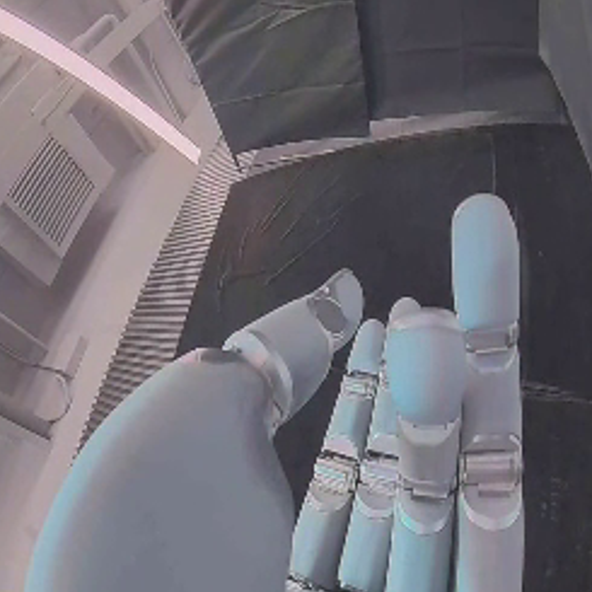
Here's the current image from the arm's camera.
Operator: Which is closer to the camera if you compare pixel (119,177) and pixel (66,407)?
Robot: pixel (66,407)
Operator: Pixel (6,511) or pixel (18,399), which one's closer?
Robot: pixel (6,511)
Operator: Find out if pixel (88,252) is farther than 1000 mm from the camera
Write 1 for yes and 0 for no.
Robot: 1
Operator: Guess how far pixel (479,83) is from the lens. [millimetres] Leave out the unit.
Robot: 954
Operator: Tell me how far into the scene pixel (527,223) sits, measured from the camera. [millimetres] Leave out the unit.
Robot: 797
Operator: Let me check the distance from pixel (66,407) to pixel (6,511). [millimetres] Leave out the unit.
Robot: 470
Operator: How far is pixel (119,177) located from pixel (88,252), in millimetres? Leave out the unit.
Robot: 435
